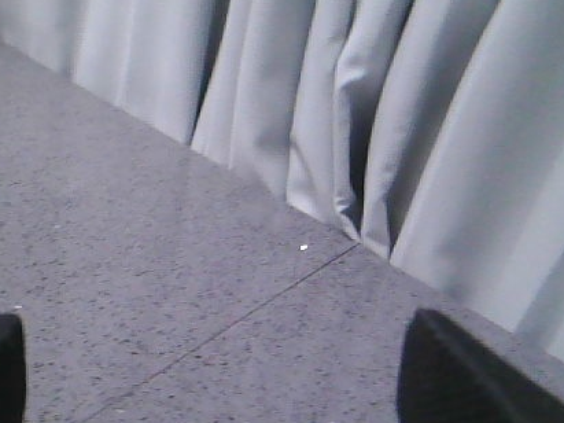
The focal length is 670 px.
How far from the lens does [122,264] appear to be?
471mm

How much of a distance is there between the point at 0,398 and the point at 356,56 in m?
0.44

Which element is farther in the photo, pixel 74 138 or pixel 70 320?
pixel 74 138

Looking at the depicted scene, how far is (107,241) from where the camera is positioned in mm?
489

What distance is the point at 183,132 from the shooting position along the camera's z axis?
0.67 meters

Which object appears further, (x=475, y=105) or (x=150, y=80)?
(x=150, y=80)

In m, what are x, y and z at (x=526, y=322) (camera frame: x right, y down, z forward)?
(0.182, 0.082, 0.532)

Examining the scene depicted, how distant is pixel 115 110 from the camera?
69.2 cm

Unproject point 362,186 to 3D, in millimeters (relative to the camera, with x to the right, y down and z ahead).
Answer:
(67, -21, 564)

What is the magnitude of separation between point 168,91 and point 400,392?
572 mm

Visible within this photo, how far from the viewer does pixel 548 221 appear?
0.51 metres

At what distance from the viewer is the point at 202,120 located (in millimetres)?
653

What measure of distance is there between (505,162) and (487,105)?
0.156 feet

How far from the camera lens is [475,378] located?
0.09 metres

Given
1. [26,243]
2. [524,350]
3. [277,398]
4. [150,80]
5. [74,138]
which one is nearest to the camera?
[277,398]

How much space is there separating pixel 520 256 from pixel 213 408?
0.27m

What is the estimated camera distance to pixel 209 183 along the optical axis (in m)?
0.60

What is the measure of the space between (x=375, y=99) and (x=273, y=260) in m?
0.15

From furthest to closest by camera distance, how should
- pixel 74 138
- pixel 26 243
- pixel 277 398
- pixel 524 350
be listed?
pixel 74 138
pixel 524 350
pixel 26 243
pixel 277 398

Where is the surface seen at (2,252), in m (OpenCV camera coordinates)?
(-0.191, 0.028, 0.447)

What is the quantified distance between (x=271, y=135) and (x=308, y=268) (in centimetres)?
14.0

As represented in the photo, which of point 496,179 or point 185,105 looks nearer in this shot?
point 496,179

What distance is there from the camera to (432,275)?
549mm
